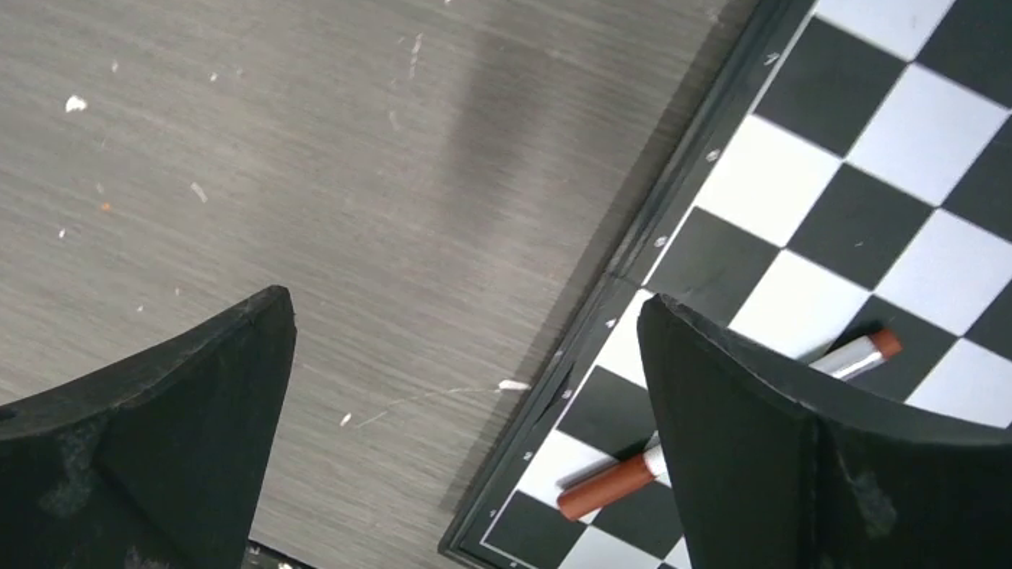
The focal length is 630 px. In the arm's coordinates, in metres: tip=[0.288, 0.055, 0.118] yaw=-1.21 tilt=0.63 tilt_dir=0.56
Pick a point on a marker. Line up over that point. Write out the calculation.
Marker: at (609, 485)
Going straight down, the gripper lands at: (506, 207)
Error right in the picture ≈ 0.046 m
Error up in the picture ≈ -0.110 m
Picture right, in the arm's axes = (cos(yaw), sin(yaw)) = (cos(-1.21), sin(-1.21)) = (0.353, -0.936)
Picture up, in the arm's axes = (-sin(yaw), cos(yaw)) = (0.936, 0.353)
Move = error right × picture right + error up × picture up = 0.046 × (0.353, -0.936) + (-0.110) × (0.936, 0.353) = (-0.087, -0.082) m
New position = tip + move = (0.288, 0.055) + (-0.087, -0.082) = (0.201, -0.027) m
Length of the move = √((-0.087)² + (-0.082)²) = 0.120 m
Lined up before moving (within 0.02 m)? 0.120 ≥ 0.02, so no
